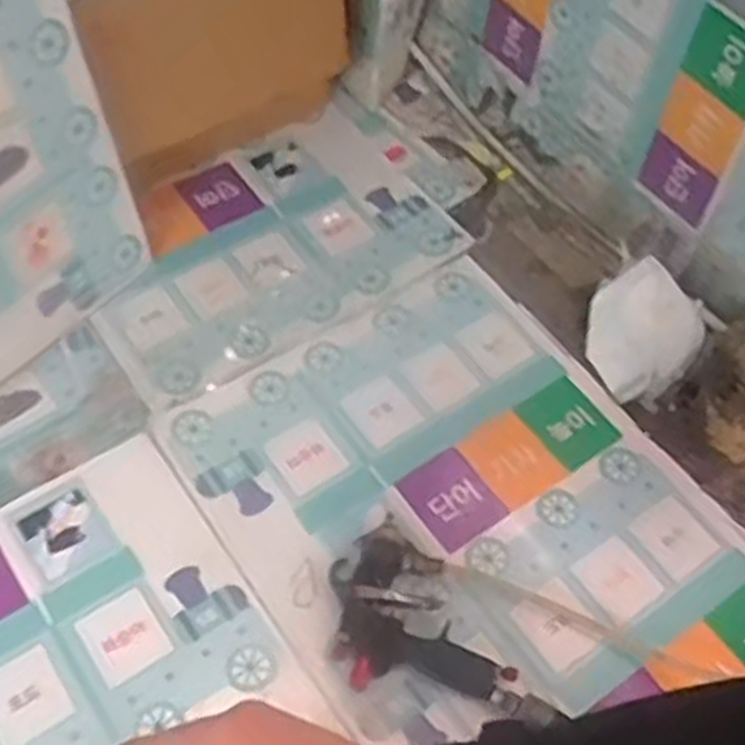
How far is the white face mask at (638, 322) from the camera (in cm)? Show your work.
Edge pixels: (700, 302), (610, 392)
True span ≈ 12.8 cm
Span in pixels = √((700 − 610)² + (392 − 302)²) = 127 px
Focal length ≈ 990 px
Distance from the camera = focal length × true span ÷ span in pixels = 990 × 12.8 ÷ 127 = 99.8 cm
